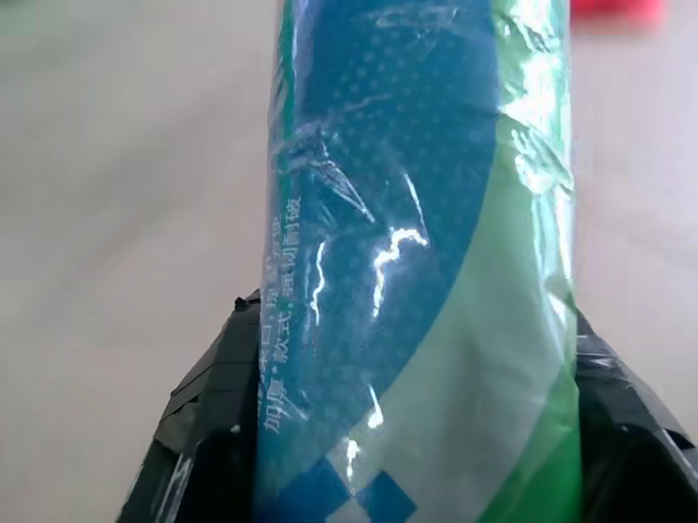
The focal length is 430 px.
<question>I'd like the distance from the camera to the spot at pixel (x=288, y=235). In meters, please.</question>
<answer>It's about 0.062 m away.</answer>
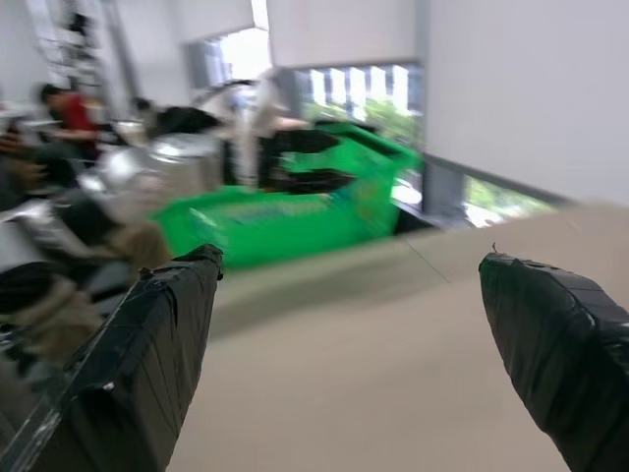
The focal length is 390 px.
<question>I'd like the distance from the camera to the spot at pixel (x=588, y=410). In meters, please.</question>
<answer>It's about 0.064 m away.</answer>
